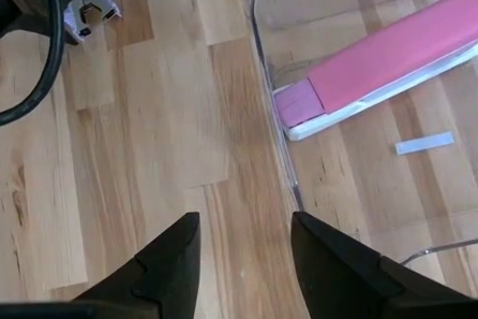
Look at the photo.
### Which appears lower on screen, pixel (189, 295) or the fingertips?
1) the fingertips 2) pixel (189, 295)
2

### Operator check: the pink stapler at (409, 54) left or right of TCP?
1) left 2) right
2

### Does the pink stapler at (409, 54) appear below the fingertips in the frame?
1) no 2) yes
1

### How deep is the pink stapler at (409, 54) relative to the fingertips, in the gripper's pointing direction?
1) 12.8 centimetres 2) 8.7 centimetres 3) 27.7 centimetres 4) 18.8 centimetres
1

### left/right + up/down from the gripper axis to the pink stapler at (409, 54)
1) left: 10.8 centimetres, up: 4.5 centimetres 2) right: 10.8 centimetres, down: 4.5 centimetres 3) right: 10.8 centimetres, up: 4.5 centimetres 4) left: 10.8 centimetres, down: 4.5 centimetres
3

